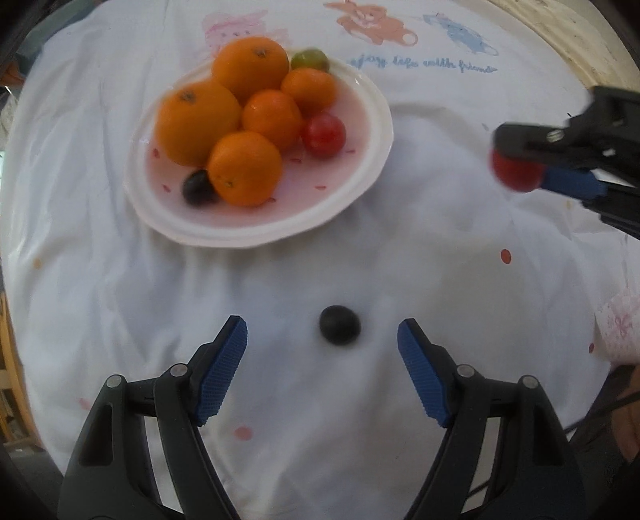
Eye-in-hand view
Roughly how far is the small dark grape at column 339, row 325 from the white cloth at column 420, row 224 in the actual scene?
a. 3.2 in b. 1.8 in c. 6.0 in d. 11.0 in
-> a
how far away is the white plate at column 372, row 120 from the camera in this shot
a. 6.1 in b. 4.2 in
-> a
Distance of the white plate at column 372, row 120 relative to the spot at pixel column 377, row 193?
a. 5.1 in b. 3.4 in c. 7.9 in d. 2.2 in
-> d
The small dark grape at column 339, row 325 — depth?
a. 2.5 in b. 5.2 in
-> b
Please determine whether the spot at pixel column 347, row 443 is closer to the camera than the spot at pixel column 329, row 144.
a. Yes b. No
-> a
Say how far the spot at pixel column 153, row 197 is from the spot at pixel column 347, row 443.
a. 16.7 in b. 7.6 in c. 5.2 in d. 11.3 in
-> b
How much distance separates the camera from the spot at pixel column 153, row 197?
a. 5.2 in b. 10.5 in c. 2.6 in d. 21.3 in
-> a
